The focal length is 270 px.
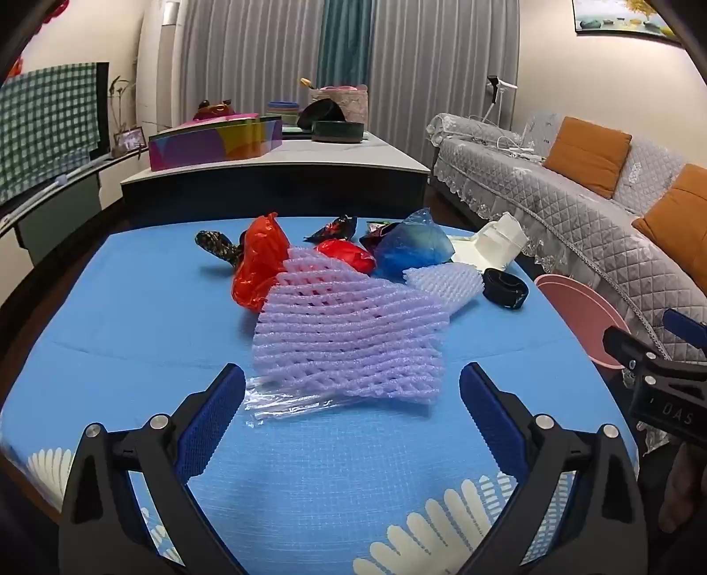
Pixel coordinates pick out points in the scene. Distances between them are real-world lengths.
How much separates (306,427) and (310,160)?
0.386m

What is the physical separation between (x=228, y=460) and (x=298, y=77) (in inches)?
91.28

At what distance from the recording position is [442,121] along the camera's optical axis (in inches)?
58.12

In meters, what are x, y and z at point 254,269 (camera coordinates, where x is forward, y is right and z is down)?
(0.210, -0.081, -0.016)

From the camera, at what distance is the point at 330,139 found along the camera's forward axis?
632mm

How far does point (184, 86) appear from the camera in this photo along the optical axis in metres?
1.448

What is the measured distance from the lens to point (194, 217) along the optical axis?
42.0cm

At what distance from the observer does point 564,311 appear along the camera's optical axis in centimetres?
45.1

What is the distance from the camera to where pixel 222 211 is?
0.420m

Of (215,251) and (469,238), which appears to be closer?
(215,251)

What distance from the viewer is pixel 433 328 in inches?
8.05

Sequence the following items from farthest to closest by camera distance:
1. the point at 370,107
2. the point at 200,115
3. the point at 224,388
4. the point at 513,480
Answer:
1. the point at 370,107
2. the point at 200,115
3. the point at 513,480
4. the point at 224,388

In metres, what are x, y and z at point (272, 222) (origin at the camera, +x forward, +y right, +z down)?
(0.206, -0.065, -0.052)

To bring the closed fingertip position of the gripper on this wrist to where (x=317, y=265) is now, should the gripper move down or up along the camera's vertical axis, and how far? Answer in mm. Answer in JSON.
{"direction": "up", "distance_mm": 52}

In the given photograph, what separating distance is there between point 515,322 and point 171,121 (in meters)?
2.216

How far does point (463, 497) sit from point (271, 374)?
0.153 metres

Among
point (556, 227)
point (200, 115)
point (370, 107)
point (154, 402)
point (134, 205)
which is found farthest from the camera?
point (370, 107)

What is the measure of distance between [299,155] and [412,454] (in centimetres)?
47.4

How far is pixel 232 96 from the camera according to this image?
5.339 ft

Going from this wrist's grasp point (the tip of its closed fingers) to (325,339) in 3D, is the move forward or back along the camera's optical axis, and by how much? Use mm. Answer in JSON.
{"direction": "forward", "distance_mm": 55}

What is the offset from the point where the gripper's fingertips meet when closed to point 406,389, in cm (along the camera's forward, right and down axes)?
(4.6, 3.6, 3.4)

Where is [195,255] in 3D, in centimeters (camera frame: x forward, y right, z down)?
(33.2, -22.3, -4.7)

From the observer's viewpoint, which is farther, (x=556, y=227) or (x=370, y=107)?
(x=370, y=107)

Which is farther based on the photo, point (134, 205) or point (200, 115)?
point (200, 115)

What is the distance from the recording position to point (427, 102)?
5.902ft

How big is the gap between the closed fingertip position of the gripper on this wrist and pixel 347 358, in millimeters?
57

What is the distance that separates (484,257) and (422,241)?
0.157 metres
